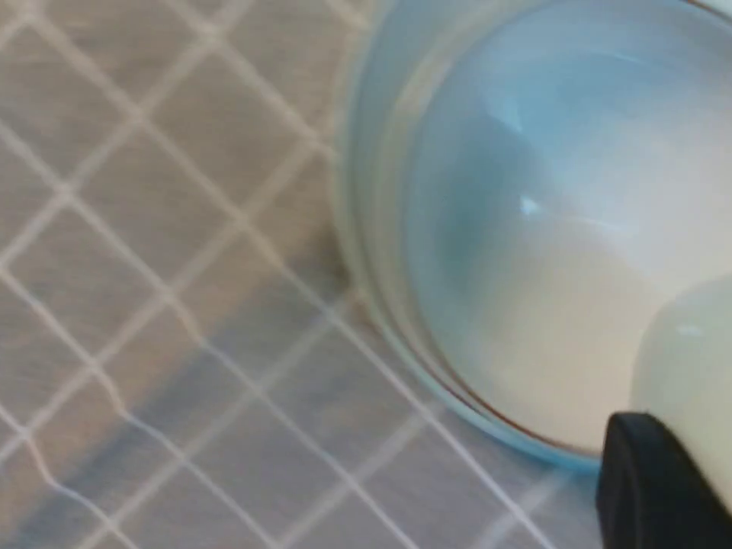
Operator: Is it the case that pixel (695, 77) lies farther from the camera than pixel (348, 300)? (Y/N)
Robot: N.
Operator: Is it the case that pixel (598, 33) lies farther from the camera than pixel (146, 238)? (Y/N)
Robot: N.
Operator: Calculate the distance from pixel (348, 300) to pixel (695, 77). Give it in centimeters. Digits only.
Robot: 13.5
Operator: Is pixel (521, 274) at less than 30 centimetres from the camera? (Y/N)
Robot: Y.
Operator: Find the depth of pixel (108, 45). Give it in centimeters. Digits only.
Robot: 24.5
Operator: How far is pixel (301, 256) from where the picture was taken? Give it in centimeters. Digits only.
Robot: 24.5
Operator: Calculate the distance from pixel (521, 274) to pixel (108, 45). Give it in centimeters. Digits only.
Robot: 16.0
